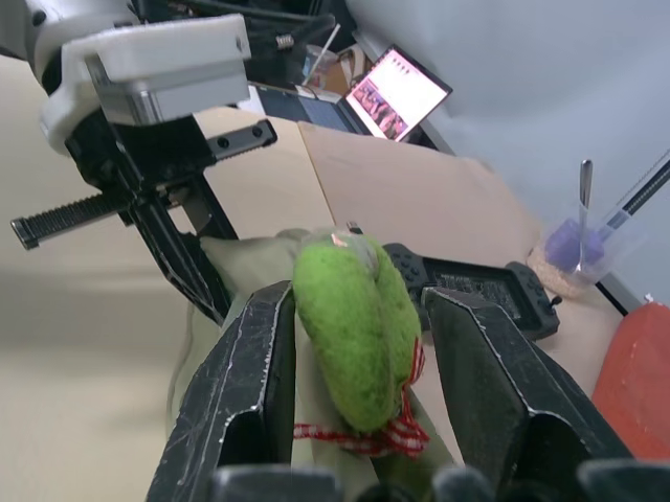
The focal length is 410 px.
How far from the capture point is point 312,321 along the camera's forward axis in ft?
0.276

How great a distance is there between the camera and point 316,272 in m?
0.087

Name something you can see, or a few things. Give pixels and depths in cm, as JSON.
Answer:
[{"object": "open laptop", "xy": [398, 93], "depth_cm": 102.3}]

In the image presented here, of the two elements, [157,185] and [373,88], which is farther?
[373,88]

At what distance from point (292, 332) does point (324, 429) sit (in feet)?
0.120

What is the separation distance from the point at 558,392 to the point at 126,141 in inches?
6.41

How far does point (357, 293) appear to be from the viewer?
0.085 m

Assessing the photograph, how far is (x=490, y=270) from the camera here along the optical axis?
0.460m

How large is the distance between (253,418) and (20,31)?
20.7 centimetres

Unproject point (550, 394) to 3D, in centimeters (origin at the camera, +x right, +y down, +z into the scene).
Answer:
(3.3, 2.1, 6.1)

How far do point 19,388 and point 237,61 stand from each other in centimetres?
23.1

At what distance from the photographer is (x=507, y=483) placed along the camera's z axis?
63 millimetres

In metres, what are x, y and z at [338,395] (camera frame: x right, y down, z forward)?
(0.002, 0.031, 0.091)

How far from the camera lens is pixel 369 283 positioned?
0.289ft

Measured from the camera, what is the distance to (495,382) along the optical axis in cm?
6.7

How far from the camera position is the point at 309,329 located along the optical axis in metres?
0.085

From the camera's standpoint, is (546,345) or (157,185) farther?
(546,345)

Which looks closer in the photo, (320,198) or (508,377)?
(508,377)
